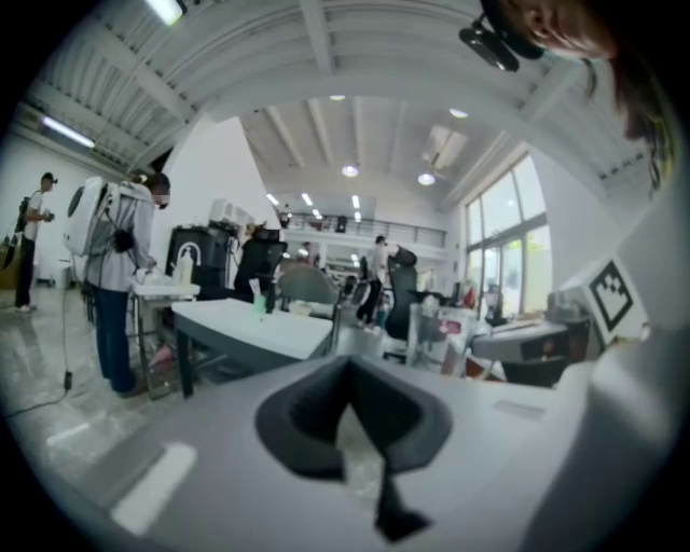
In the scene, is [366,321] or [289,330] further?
[366,321]

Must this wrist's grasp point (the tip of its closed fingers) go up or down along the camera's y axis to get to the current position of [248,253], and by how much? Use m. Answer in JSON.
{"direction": "up", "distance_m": 0.278}

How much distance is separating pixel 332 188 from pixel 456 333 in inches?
300.37

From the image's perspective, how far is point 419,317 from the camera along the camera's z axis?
0.17 m

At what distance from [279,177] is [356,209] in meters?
4.09

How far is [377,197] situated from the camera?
256.34 inches

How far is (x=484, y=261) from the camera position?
4.20 metres

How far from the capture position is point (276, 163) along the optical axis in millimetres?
6492

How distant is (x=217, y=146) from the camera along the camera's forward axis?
194.3 centimetres

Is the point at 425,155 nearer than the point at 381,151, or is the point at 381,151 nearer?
the point at 425,155

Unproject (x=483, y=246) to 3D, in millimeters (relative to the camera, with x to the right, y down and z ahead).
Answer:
(4449, -950, 4289)

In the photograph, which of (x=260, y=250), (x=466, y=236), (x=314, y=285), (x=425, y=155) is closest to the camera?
(x=314, y=285)

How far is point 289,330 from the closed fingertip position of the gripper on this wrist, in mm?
601

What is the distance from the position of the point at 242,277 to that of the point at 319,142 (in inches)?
267.00

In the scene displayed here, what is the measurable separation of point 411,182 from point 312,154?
4.59 metres

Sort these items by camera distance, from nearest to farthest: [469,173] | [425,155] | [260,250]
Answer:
[260,250], [469,173], [425,155]

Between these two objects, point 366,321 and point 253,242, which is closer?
point 253,242

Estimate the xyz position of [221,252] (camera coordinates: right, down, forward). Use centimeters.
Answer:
(-129.2, -23.8, 143.8)

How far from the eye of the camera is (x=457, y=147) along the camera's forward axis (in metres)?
3.51

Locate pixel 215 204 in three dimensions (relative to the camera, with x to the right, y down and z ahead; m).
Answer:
(-2.411, -1.318, 2.370)

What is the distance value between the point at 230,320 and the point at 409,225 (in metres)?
7.04

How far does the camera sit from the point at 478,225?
4752 mm

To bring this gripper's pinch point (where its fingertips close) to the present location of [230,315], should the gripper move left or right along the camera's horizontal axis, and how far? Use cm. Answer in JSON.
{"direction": "left", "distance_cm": 54.0}

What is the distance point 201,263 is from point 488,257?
6396 millimetres

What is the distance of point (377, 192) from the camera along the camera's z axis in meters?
6.49

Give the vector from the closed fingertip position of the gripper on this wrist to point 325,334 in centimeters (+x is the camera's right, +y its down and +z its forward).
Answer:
(-9.9, 20.5, 56.9)

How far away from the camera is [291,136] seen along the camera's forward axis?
5160 millimetres
